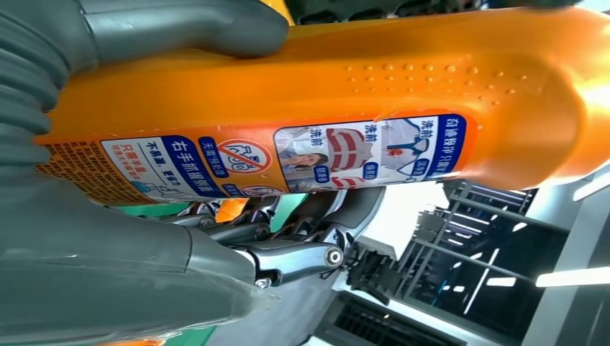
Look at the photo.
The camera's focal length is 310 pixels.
Prompt: Find the distance between the spot at (232, 70) and the camera. (Unit: centimeters)
Response: 10.8 cm

Prompt: What depth does the camera see the spot at (262, 85) at, in centimeters?
Response: 10.9 cm

Prompt: Is the spot at (206, 114) nearer than 20 cm to the camera or not?
Response: yes

Prompt: Distance between the spot at (206, 114) and the spot at (232, 70) please
(Unit: centimeters)
Response: 1.8 cm

